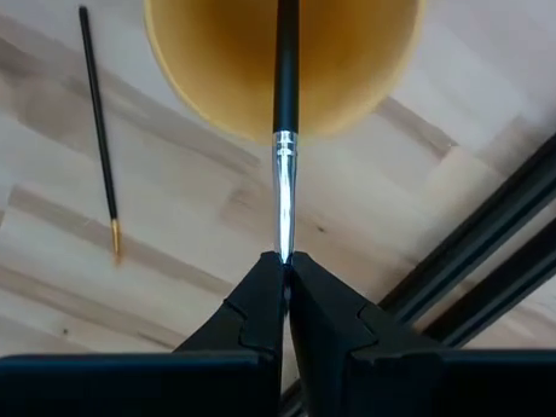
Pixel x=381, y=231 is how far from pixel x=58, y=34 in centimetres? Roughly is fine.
Roughly 24 cm.
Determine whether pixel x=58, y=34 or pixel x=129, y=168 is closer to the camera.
Closer: pixel x=58, y=34
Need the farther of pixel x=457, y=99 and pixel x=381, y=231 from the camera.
Pixel x=381, y=231 is the more distant one.
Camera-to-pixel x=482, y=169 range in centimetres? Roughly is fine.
Roughly 27 cm.
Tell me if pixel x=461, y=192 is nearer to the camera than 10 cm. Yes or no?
no
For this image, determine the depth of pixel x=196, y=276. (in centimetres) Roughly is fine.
Maybe 30 cm.
